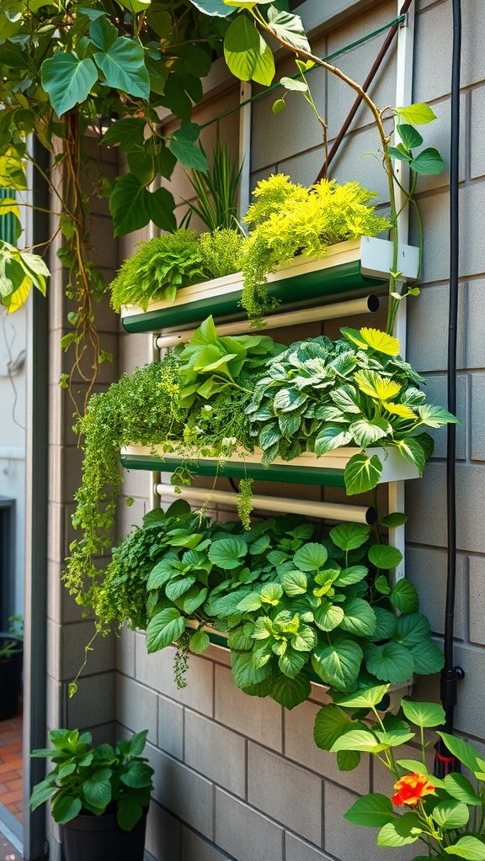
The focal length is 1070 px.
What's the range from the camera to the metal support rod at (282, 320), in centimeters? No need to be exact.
303 cm
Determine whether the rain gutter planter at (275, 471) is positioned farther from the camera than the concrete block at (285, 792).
No
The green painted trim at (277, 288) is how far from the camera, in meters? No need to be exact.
2.84 m
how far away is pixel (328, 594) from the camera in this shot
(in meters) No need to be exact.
2.61 m
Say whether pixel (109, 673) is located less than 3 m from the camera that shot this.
No
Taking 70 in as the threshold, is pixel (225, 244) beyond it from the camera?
Yes
